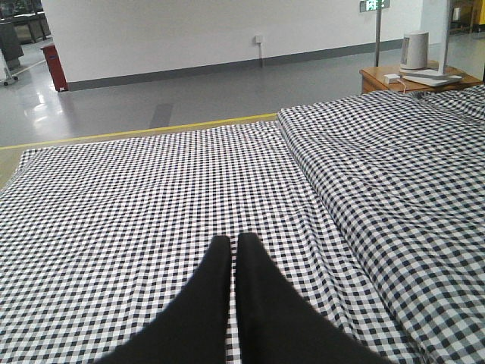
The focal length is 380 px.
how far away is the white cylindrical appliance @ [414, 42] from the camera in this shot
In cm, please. About 178.8 centimetres
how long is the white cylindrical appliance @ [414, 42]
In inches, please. About 6.8 inches
